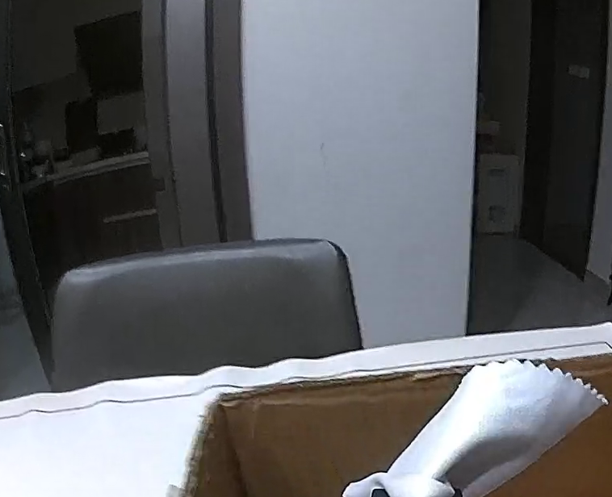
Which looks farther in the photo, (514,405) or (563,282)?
(563,282)

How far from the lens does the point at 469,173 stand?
130.3cm

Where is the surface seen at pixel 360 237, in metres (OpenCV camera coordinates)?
(0.146, -0.030, 1.345)

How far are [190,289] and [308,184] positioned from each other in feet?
2.585

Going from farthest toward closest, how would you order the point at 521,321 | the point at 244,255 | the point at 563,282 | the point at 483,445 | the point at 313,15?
the point at 563,282, the point at 521,321, the point at 313,15, the point at 244,255, the point at 483,445

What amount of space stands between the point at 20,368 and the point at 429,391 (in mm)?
1741

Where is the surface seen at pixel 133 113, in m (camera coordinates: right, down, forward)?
(-1.249, -1.011, 3.343)

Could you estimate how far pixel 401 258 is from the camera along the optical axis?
136.7 centimetres

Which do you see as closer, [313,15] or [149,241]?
[313,15]

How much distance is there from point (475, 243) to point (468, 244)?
200.4 cm

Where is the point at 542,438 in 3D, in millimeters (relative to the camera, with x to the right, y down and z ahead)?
(62, 49, 114)

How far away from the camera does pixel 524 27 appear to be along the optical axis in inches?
120.74

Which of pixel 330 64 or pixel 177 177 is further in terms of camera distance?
pixel 177 177

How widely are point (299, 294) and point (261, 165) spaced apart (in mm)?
797

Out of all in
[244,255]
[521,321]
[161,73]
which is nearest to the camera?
[244,255]

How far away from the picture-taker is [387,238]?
1346 mm

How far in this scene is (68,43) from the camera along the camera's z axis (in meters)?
3.078

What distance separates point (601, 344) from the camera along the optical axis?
0.481 meters

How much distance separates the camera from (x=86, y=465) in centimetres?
38.1

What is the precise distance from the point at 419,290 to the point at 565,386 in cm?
130.9

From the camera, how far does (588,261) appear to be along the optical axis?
2.480m

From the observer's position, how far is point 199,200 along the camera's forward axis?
143.5cm

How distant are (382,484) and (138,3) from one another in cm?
362.5
